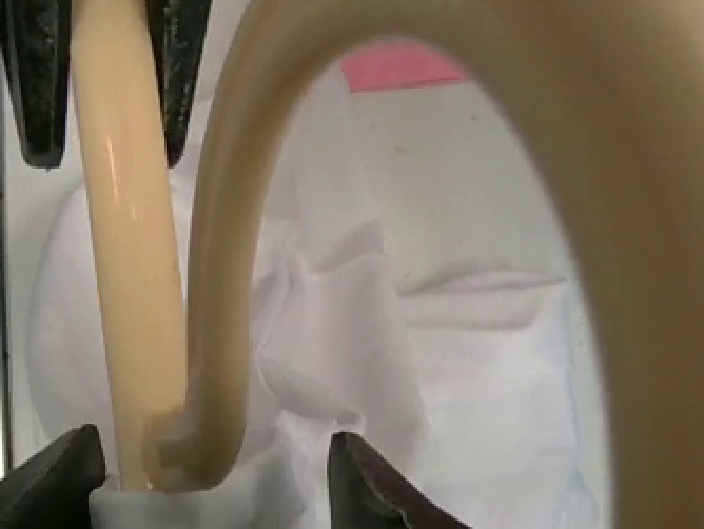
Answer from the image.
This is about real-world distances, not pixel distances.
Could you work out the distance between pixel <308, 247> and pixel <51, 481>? About 12.6 inches.
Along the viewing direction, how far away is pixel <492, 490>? About 16.6 inches.
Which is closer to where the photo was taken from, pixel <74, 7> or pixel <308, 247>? Pixel <74, 7>.
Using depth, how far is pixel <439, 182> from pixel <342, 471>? About 13.0 inches.
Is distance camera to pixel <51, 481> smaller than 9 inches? Yes.
